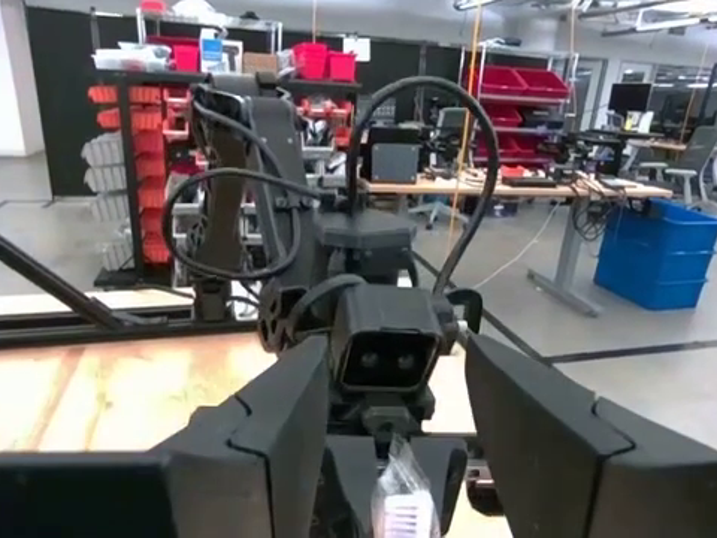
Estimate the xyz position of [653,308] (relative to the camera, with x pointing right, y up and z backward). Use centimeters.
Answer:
(190.1, -25.5, -310.8)

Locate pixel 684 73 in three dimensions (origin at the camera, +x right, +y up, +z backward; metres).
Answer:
(3.736, 2.233, -5.520)

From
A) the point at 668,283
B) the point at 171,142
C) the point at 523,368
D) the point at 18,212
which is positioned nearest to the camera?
the point at 523,368

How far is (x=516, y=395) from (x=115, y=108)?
9.433 feet

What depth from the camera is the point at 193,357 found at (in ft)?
2.147

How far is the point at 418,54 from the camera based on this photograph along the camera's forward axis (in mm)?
5239

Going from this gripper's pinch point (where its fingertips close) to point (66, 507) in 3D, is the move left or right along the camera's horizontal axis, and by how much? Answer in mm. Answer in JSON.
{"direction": "left", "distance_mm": 30}

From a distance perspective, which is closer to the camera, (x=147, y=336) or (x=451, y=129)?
(x=147, y=336)

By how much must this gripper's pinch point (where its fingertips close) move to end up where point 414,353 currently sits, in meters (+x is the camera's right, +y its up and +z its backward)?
(0.019, -0.022, -0.125)

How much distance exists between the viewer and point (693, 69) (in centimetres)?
550.5

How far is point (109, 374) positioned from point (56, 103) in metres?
4.435

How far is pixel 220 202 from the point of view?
57.0cm

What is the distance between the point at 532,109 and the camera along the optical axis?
5166mm

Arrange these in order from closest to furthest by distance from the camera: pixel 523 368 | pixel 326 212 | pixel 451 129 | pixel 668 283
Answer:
pixel 523 368 → pixel 326 212 → pixel 668 283 → pixel 451 129

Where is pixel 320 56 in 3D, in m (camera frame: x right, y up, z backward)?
(-0.177, 0.985, -2.218)

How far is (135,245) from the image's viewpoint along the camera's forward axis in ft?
8.710

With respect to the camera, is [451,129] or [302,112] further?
[451,129]

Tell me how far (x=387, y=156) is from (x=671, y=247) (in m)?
1.904

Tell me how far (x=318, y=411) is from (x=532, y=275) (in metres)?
3.599

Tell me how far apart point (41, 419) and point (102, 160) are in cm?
242.0

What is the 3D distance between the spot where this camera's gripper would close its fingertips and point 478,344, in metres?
0.019

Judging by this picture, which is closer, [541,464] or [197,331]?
[541,464]

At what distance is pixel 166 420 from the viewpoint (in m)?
0.530

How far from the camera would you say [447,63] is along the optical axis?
532.2cm

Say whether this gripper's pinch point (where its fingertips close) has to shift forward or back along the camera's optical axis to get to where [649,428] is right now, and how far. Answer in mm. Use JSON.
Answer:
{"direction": "back", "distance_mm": 45}

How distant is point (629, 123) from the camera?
16.960 ft

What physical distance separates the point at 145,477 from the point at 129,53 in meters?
2.805
